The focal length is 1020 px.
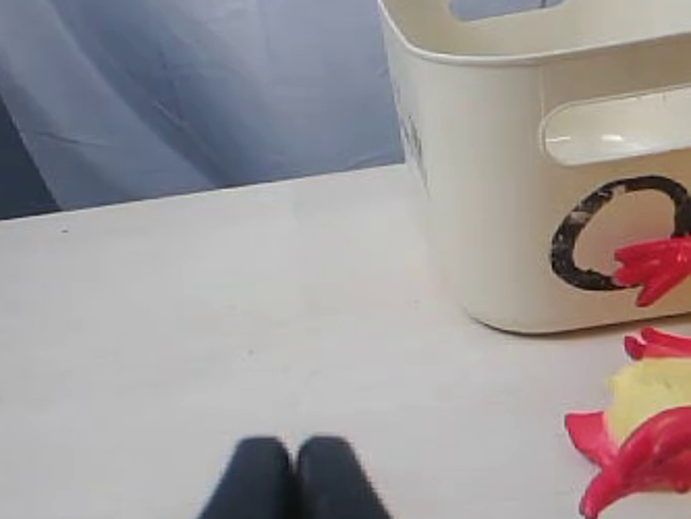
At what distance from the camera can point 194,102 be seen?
87.7 cm

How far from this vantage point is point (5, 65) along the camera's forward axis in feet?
2.93

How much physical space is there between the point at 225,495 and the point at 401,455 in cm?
33.6

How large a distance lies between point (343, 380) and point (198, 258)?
0.546ft

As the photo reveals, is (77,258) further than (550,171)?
Yes

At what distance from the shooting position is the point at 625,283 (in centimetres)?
46.6

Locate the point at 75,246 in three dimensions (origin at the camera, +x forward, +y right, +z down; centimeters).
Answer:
(64.9, -17.4, -0.9)

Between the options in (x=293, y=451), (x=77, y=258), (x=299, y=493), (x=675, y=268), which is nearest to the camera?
(x=299, y=493)

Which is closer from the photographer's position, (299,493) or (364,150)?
(299,493)

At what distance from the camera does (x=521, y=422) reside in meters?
0.44

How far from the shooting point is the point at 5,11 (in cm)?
86.5

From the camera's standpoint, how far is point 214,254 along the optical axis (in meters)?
0.61

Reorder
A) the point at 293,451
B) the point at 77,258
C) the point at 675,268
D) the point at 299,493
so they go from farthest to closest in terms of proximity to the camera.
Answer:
the point at 77,258 → the point at 675,268 → the point at 293,451 → the point at 299,493

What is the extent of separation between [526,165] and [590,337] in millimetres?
94

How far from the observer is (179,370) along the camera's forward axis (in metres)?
0.51

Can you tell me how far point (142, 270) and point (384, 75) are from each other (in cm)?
31.6

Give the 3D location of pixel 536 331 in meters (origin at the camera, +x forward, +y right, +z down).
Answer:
(0.491, 0.090, 0.034)

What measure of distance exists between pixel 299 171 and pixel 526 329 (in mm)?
434

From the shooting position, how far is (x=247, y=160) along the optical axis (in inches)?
35.24

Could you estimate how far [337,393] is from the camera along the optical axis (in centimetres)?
47.4

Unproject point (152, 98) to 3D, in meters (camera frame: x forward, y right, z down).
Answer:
(0.884, -0.169, -0.141)

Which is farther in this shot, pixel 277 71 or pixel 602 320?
pixel 277 71

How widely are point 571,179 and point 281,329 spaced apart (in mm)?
169
